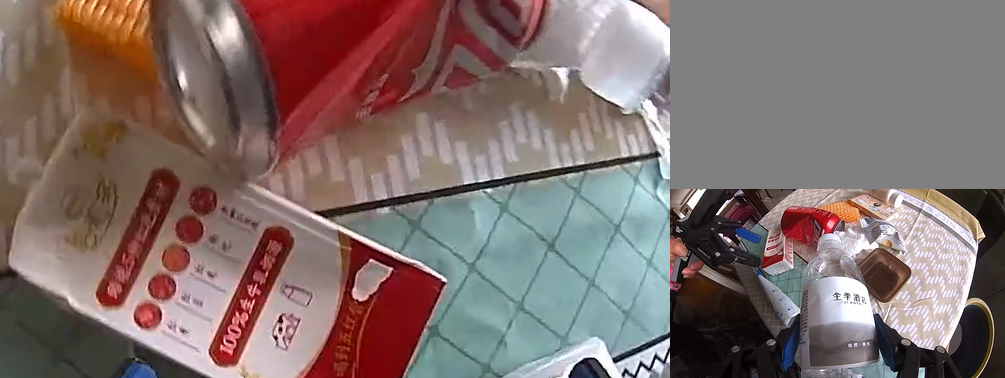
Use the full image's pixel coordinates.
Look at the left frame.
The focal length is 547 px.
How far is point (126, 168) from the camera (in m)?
0.134
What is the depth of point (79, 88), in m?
0.164
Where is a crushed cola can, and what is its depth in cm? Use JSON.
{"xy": [355, 39], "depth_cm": 11.5}
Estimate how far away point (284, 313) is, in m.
0.143
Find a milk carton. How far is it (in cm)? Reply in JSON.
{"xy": [223, 294], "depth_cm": 14.0}
